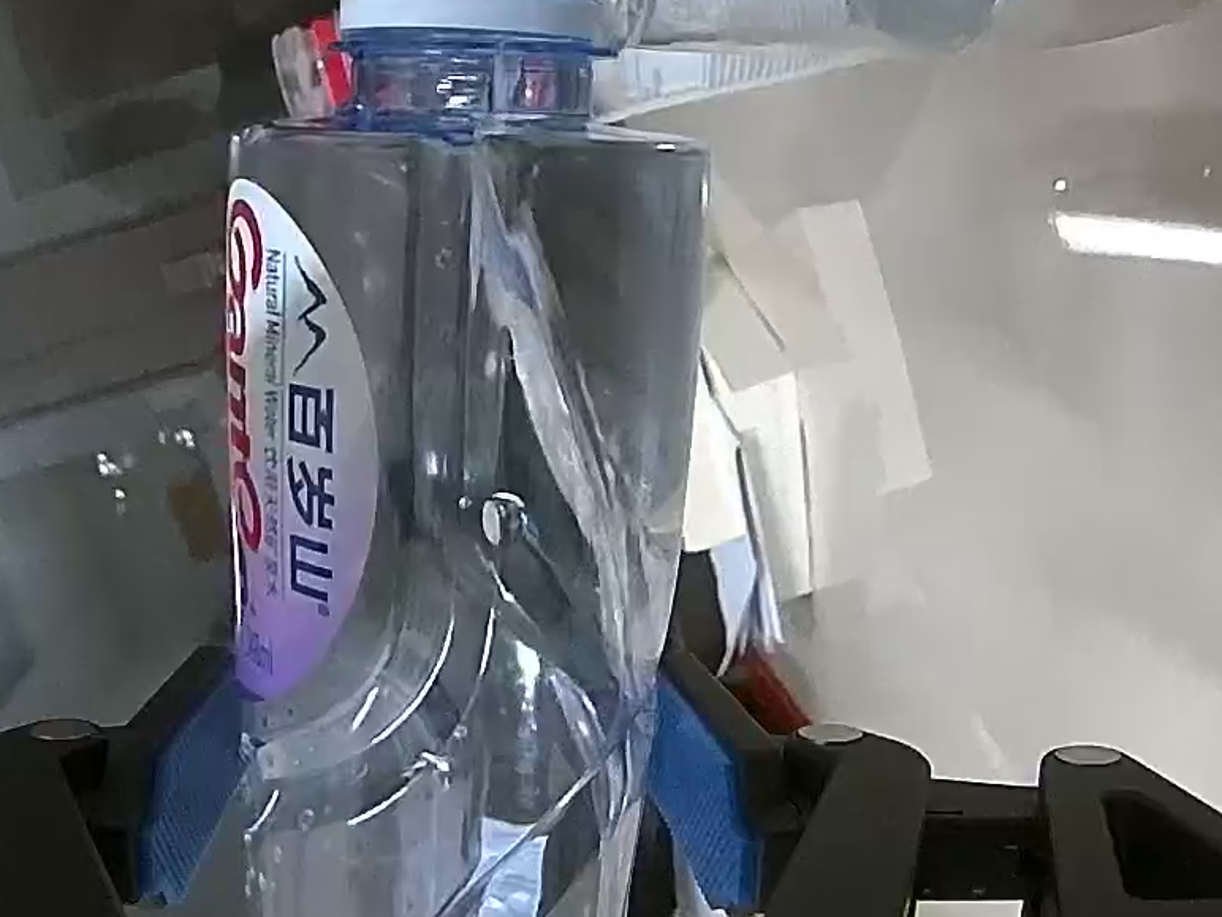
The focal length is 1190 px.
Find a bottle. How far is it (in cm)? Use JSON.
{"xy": [464, 279], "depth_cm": 11.5}
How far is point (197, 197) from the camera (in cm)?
84.3
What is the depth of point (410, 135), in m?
0.114
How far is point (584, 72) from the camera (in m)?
0.125
